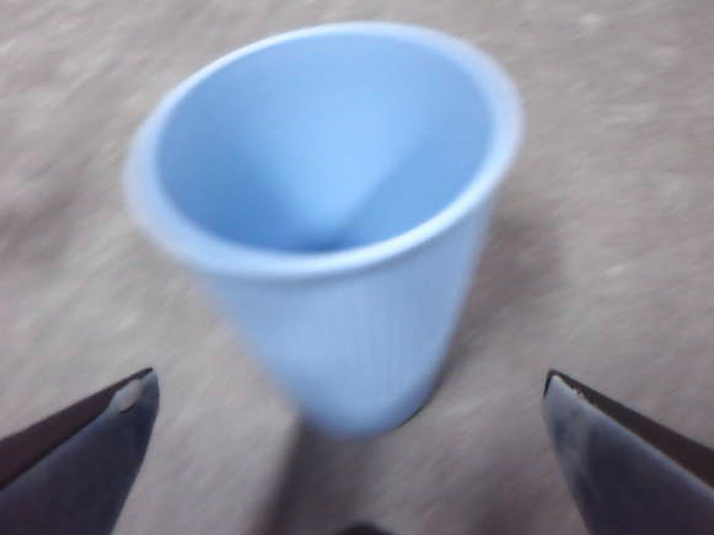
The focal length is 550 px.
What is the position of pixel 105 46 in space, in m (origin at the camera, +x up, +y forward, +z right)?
(0.149, 0.378, -0.170)

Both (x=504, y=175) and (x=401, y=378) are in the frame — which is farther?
(x=504, y=175)

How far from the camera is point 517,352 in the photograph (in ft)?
0.66

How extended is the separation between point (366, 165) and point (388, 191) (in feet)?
0.03

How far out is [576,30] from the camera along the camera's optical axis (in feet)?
1.08

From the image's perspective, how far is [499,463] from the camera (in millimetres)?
177

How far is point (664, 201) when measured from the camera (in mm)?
241

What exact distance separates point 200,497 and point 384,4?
32.4 cm

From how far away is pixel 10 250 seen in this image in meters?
0.26

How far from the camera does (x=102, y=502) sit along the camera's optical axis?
0.281ft

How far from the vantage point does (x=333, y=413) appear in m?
0.16

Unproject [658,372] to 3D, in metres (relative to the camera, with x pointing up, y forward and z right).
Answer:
(-0.036, 0.191, 0.103)

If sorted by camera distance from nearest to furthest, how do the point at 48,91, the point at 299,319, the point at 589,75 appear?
the point at 299,319 < the point at 589,75 < the point at 48,91

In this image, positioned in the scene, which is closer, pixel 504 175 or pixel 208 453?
pixel 208 453

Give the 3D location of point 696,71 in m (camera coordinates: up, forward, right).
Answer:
(0.103, 0.295, 0.178)

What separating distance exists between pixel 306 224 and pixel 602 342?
0.375 ft

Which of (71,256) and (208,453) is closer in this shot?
(208,453)

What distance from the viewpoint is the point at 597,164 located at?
25.9cm

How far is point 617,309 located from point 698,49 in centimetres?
18.9

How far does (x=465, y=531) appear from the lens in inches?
6.52

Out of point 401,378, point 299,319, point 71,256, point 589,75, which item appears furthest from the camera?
point 589,75

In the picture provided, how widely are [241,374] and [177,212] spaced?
0.09 metres

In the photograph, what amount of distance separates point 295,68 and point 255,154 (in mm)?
27
